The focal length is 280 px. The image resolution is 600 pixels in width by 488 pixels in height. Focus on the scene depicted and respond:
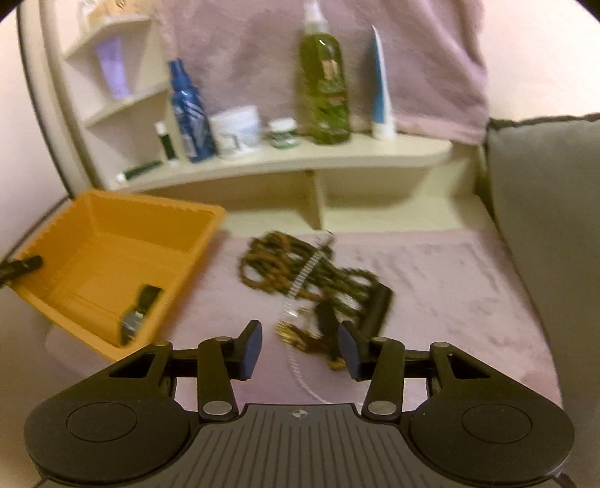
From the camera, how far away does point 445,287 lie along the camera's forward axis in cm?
24.7

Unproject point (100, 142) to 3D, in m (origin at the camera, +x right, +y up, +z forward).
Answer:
(-0.322, 0.189, 0.344)

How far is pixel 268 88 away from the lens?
0.315m

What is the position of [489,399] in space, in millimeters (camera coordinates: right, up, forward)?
(47, -35, 51)

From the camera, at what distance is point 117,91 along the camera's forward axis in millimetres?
294

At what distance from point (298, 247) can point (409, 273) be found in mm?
124

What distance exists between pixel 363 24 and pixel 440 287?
1.007ft

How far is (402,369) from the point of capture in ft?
0.237

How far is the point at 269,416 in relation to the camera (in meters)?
0.054

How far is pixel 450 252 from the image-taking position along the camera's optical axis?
0.922ft

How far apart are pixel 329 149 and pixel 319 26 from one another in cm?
15.0

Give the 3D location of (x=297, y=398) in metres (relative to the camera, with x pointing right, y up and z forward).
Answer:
(-0.001, -0.105, 0.194)

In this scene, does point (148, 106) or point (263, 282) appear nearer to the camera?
point (263, 282)

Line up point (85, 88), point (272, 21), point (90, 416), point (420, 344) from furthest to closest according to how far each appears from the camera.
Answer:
point (85, 88)
point (272, 21)
point (420, 344)
point (90, 416)

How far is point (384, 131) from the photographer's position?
0.975ft

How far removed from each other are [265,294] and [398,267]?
0.457 feet

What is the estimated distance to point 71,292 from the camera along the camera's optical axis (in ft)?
0.966

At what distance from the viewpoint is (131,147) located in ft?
1.350

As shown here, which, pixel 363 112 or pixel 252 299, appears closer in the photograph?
pixel 252 299

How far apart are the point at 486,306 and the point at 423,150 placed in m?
0.175

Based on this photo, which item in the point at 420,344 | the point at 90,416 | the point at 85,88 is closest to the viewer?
the point at 90,416

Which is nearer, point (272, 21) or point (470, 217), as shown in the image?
point (272, 21)

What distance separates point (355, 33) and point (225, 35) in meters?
0.164
